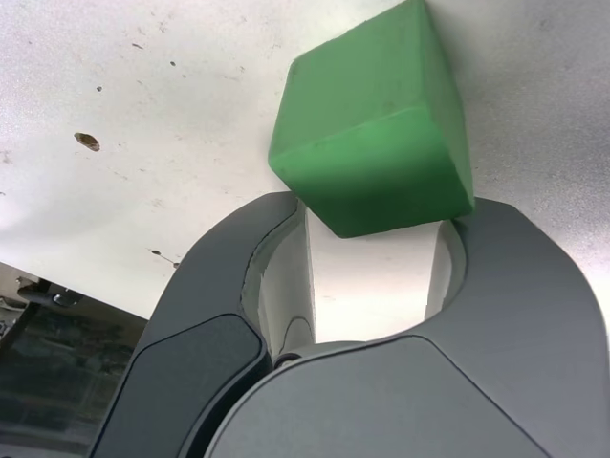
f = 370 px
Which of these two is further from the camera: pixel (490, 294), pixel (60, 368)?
Pixel (60, 368).

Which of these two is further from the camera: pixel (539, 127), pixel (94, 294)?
Pixel (94, 294).

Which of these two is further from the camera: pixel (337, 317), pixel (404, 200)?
Pixel (337, 317).

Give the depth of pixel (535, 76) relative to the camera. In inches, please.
I'd say 4.0 in.

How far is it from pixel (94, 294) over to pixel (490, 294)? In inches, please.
That's roughly 14.2 in.

